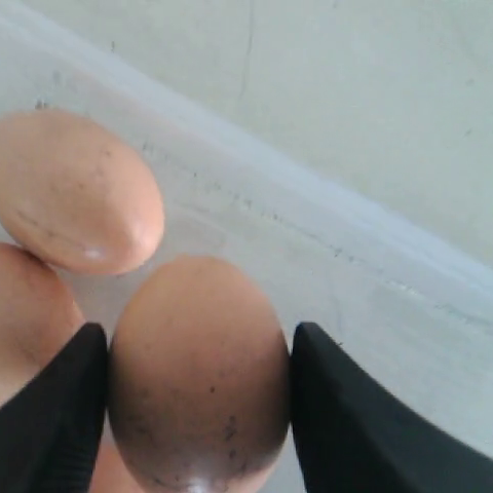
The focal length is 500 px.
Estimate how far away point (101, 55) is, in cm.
17.9
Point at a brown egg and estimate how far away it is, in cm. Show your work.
Position in the image: (68, 189)
Opposite edges: (27, 249), (113, 135)
Apparent span = √((113 − 27)² + (249 − 135)²) = 143 px
True span ≈ 4.2 cm
Distance = focal length × true span / apparent span = 500 × 4.2 / 143 = 14.7 cm
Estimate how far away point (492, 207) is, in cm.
19.0
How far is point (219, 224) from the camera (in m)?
0.18
